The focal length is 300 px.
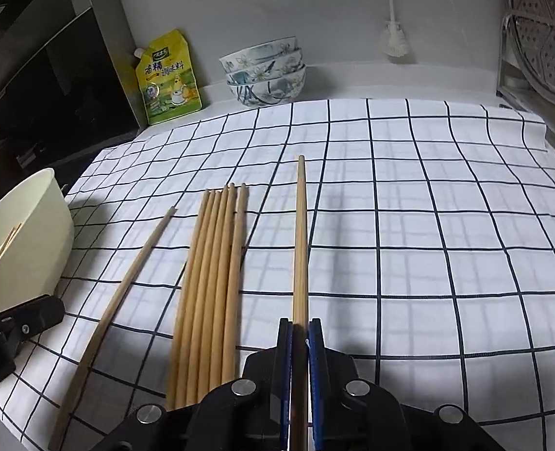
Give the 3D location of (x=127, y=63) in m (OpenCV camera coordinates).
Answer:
(-0.295, -0.326, 0.472)

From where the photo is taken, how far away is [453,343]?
0.429 ft

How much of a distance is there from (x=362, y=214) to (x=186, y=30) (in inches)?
19.32

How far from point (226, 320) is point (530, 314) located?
0.19 m

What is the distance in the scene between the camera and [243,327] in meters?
0.17

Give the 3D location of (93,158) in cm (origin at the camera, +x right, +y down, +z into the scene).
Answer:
(-38.6, -15.0, 53.2)

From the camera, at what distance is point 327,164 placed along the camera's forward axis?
0.28m

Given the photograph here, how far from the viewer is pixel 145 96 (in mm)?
526

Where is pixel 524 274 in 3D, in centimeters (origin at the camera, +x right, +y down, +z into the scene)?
(16.2, 2.7, 14.5)

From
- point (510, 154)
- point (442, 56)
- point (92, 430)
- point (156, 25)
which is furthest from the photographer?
point (156, 25)

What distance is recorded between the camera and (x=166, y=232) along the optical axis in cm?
25.8

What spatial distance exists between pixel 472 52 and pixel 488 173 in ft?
1.01

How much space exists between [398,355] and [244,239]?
14.0 cm

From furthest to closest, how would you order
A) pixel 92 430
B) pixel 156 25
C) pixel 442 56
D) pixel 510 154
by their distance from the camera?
pixel 156 25, pixel 442 56, pixel 510 154, pixel 92 430

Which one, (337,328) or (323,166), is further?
(323,166)

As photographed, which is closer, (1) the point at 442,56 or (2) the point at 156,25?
(1) the point at 442,56

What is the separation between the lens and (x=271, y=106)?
1.310ft

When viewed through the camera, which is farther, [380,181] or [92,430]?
[380,181]

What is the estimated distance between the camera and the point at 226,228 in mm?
236

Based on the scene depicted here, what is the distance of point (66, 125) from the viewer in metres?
0.55

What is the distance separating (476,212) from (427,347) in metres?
0.12

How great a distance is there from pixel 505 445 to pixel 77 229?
17.28 inches

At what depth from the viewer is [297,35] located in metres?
0.43
